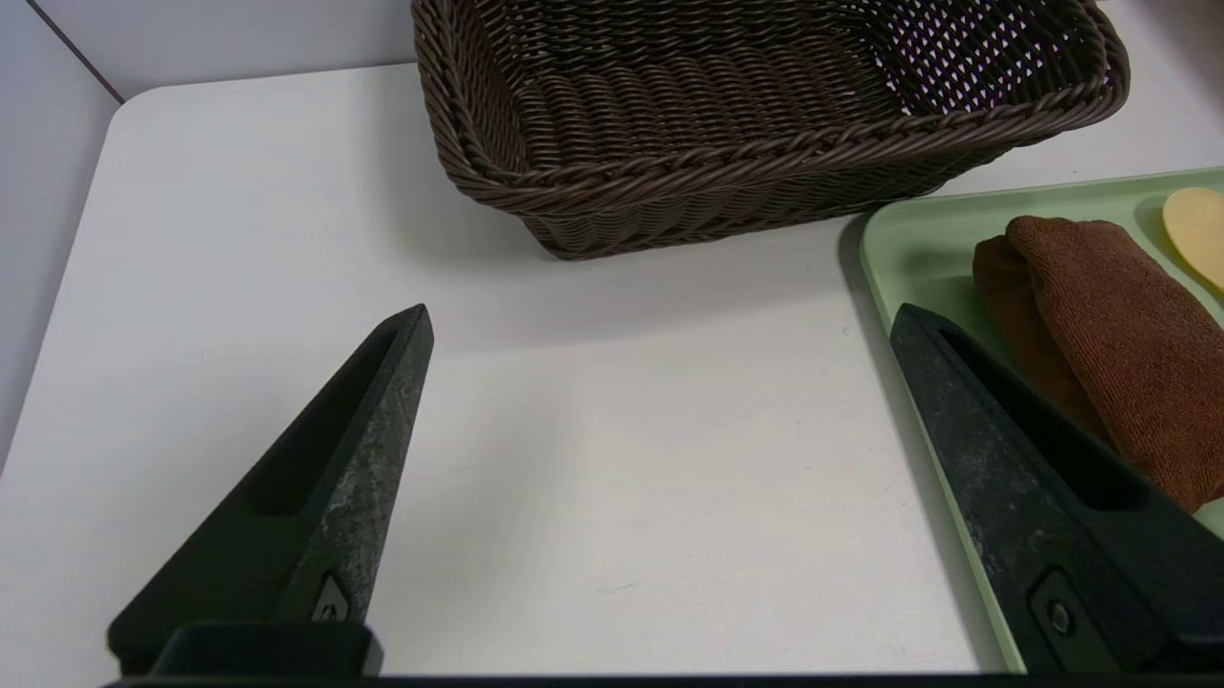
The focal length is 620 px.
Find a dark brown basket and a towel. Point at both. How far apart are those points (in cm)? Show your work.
Dark brown basket: pixel (656, 122), depth ≈ 36.3 cm
Towel: pixel (1115, 337), depth ≈ 24.7 cm
Offset in the image plane ≈ 21.7 cm
Depth offset = 36.3 - 24.7 = 11.6 cm
Total distance = √(offset in the image plane² + depth offset²) = √(21.7² + 11.6²) = 24.6 cm
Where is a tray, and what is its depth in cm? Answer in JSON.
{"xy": [924, 232], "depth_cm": 33.9}
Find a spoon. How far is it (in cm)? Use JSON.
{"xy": [1196, 204], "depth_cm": 34.3}
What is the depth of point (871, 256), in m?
0.325
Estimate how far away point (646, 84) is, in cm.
38.0
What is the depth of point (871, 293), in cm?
32.7
